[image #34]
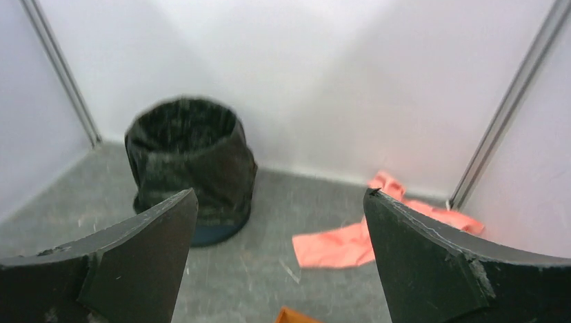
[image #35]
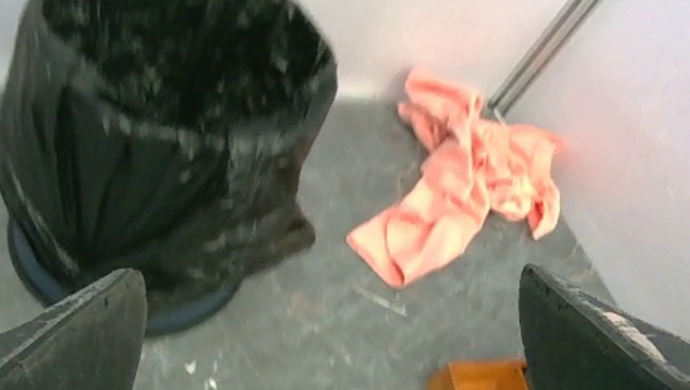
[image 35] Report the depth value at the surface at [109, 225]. I'd estimate 44.1 cm.
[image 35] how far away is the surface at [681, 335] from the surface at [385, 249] Approximately 42.5 cm.
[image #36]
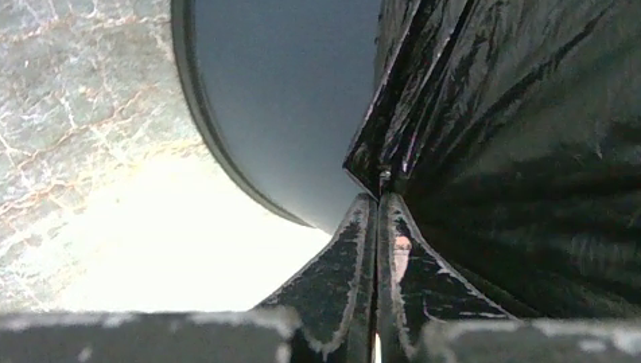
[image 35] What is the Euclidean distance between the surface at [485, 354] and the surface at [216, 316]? About 31.5 cm, straight-line.
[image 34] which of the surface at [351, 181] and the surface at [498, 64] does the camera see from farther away The surface at [351, 181] is the farther one.
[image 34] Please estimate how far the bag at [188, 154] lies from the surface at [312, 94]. Close to 36.5 cm.
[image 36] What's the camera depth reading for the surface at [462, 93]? 11.3 cm or so.
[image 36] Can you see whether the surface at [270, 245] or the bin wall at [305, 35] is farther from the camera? The farther one is the surface at [270, 245].
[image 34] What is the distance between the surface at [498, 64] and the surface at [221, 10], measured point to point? Around 61.1 cm, point to point.
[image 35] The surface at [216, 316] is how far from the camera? Approximately 62.9 cm.
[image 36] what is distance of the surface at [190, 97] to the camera Its depth is about 25.2 cm.
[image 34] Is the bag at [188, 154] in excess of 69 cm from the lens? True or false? false
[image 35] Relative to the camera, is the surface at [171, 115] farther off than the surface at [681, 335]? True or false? false
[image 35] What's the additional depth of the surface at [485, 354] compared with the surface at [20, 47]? The gap is 31.1 cm.
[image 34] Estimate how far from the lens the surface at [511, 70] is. Close to 61.2 cm.
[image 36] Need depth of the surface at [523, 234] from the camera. Around 11.1 cm.
